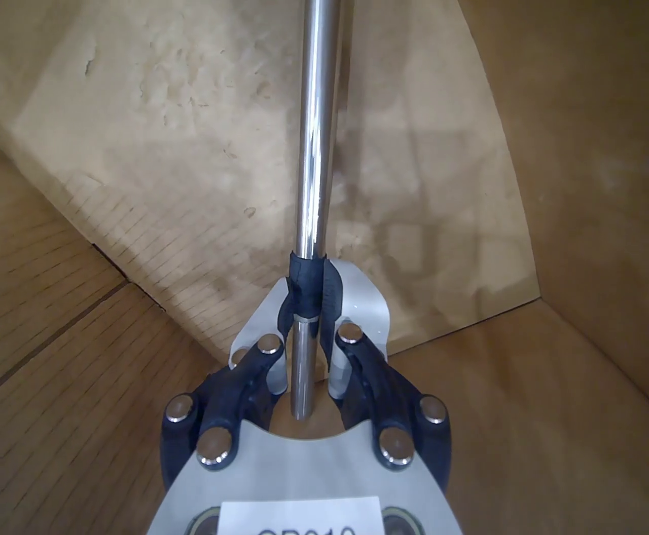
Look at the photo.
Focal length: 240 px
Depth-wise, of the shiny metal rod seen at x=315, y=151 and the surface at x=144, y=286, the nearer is the shiny metal rod seen at x=315, y=151.
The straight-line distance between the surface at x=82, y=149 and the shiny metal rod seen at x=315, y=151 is 5.1 in.
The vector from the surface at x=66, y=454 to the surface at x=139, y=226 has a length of 4.6 in.
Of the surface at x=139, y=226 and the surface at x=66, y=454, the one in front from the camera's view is the surface at x=66, y=454.
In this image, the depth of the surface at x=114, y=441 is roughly 4.9 in.
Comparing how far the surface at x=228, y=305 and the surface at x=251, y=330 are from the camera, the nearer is the surface at x=251, y=330.
